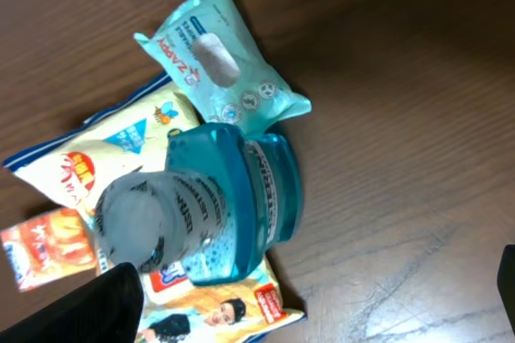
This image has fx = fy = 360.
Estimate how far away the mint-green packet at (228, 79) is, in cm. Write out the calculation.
Actual size ≈ 11.2 cm
Edge pixels: (177, 7), (264, 129)
Size in pixels = √((264 − 177)² + (129 − 7)²) = 150 px
Distance = focal length × actual size ÷ size in pixels = 360 × 11.2 ÷ 150 = 26.9 cm
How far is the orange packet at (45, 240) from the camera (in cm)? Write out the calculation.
Actual size ≈ 5.1 cm
Edge pixels: (37, 217), (58, 278)
Size in pixels = √((58 − 37)² + (278 − 217)²) = 65 px
Distance = focal length × actual size ÷ size in pixels = 360 × 5.1 ÷ 65 = 28.2 cm
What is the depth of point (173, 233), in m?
0.103
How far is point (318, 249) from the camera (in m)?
0.272
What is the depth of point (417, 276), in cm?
26.0
